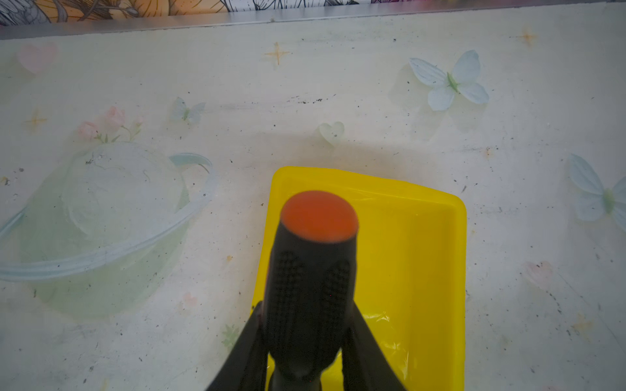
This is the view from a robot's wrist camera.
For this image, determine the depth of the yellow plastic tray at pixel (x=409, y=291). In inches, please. 9.8
